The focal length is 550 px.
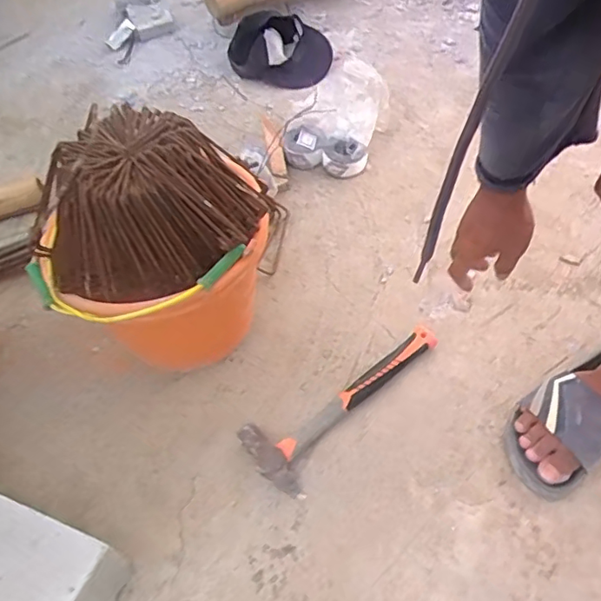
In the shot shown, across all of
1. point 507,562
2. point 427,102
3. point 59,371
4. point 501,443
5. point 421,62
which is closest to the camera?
point 507,562

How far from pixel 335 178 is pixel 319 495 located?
2.082 feet

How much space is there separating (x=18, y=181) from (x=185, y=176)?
80.3 cm

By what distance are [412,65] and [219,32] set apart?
54.0cm

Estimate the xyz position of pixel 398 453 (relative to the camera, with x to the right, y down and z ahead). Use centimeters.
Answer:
(13.5, 21.2, 75.2)

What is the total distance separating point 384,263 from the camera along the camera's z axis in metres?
0.966

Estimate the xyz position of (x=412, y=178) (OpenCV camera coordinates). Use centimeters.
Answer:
(22.5, -24.5, 110.1)

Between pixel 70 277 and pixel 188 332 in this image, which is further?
pixel 188 332

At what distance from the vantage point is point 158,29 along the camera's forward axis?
151.6 centimetres

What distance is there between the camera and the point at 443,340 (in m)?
0.852

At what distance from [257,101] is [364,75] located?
31.1cm

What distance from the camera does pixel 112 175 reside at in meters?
0.623

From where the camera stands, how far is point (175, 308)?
0.650 m

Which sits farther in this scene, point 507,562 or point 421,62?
point 421,62

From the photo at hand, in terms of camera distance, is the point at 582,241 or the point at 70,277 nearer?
the point at 70,277

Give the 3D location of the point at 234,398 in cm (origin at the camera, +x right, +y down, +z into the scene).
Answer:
(-10.1, 14.8, 82.9)

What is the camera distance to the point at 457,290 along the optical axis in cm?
91.4

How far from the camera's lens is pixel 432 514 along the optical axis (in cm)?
70.3

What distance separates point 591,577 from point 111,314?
25.38 inches

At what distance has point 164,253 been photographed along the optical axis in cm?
65.8

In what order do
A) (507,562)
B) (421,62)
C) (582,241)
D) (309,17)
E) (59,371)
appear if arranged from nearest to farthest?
(507,562), (59,371), (582,241), (421,62), (309,17)

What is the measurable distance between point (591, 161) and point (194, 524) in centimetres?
96.0

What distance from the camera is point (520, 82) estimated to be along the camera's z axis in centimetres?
47.9
